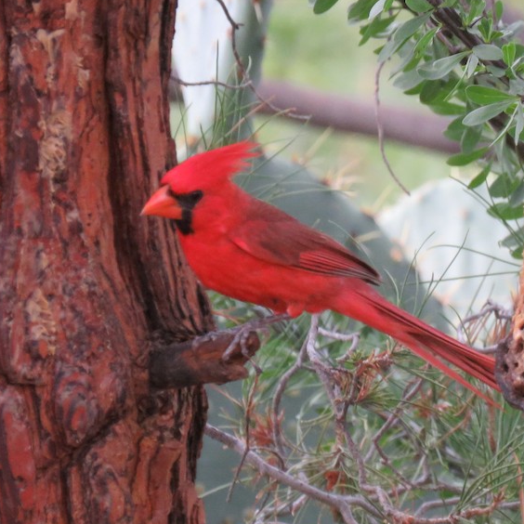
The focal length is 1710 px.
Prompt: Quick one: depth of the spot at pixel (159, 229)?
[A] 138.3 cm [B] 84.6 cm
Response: B

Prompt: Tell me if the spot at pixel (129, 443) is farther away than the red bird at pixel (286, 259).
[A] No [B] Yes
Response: A

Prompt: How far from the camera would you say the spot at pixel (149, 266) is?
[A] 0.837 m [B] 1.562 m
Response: A

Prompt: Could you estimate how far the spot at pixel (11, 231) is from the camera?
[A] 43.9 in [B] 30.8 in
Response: B

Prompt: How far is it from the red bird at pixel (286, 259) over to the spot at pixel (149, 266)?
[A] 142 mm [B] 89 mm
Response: A

